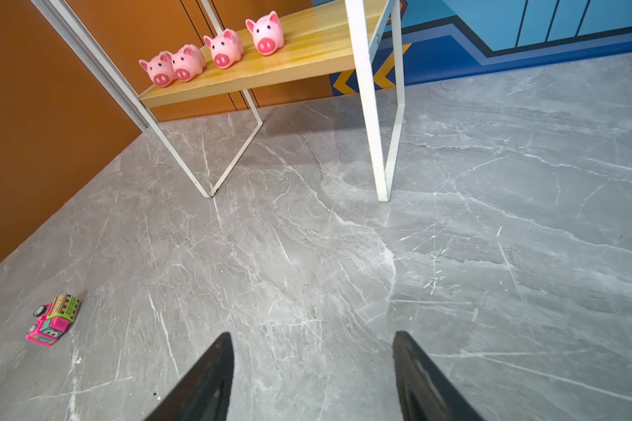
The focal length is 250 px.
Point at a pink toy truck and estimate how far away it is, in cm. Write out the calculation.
Position in the image: (52, 319)
Endpoints: (38, 308), (67, 329)
Apparent span = √((67 − 38)² + (329 − 308)²) = 36 px
Physical span ≈ 4.6 cm
Depth = focal length × physical span / apparent span = 250 × 4.6 / 36 = 31.9 cm
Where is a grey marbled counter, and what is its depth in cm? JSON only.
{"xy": [504, 256], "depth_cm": 22.1}
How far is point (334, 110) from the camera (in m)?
0.476
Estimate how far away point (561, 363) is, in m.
0.168
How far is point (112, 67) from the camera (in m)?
0.280
